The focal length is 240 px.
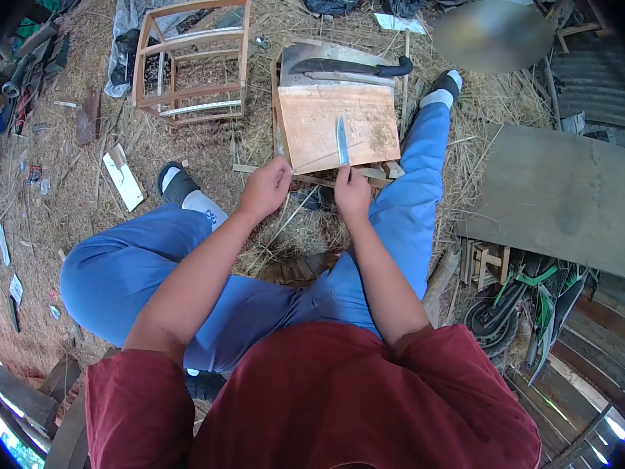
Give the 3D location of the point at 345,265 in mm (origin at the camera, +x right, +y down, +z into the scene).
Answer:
(65, 62, 478)

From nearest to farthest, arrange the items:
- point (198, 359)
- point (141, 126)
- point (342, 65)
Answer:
1. point (198, 359)
2. point (342, 65)
3. point (141, 126)

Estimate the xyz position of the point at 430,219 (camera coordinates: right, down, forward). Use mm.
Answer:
(277, -36, 514)

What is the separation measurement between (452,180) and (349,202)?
1.912 ft

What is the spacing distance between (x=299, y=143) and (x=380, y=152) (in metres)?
0.203

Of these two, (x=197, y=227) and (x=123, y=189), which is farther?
(x=123, y=189)

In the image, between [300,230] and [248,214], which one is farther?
[300,230]

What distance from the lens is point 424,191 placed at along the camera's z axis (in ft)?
1.695

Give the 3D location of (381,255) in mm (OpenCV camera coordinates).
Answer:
(126, 38, 425)

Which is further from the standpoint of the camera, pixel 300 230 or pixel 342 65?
pixel 300 230

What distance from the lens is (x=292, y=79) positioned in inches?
17.99

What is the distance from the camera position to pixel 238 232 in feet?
1.207

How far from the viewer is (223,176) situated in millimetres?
671

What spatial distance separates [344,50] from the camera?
1.554ft

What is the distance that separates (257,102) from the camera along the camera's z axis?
65.1 cm

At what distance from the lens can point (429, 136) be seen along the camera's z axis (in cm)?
62.3

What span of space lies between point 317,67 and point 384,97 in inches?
6.98

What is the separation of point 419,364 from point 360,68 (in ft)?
2.104

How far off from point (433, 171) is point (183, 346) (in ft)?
2.097

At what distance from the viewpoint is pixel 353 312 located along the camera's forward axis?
1.359 ft

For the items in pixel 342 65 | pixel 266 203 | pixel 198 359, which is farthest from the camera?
pixel 342 65

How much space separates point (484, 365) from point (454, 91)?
37.26 inches

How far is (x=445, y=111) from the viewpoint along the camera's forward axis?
0.657 m
